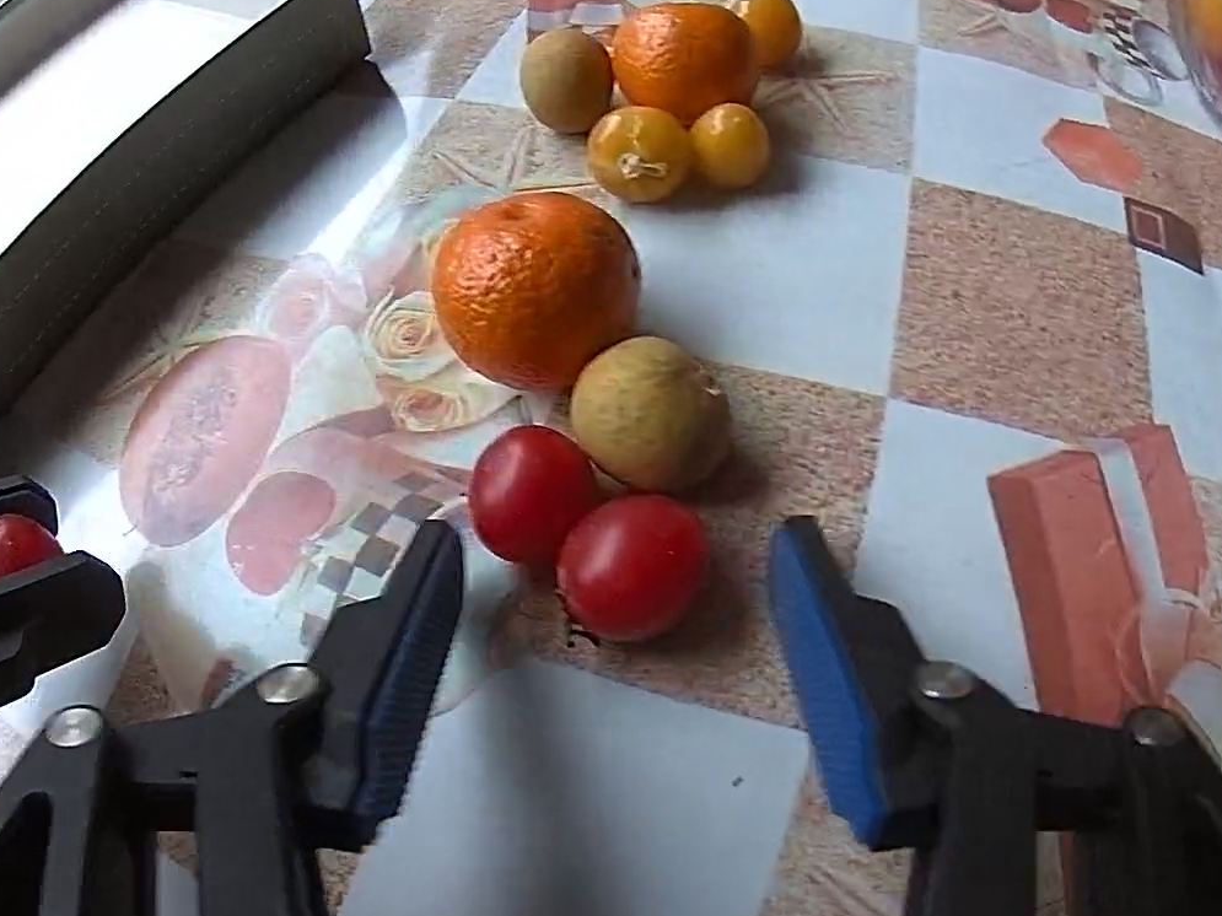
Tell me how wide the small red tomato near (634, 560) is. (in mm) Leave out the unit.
23
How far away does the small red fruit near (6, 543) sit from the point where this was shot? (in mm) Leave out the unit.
97
